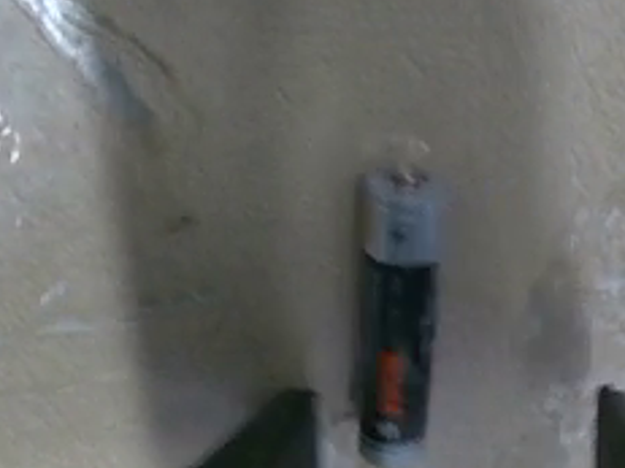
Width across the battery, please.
Roughly 1 cm.
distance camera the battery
Roughly 13 cm.
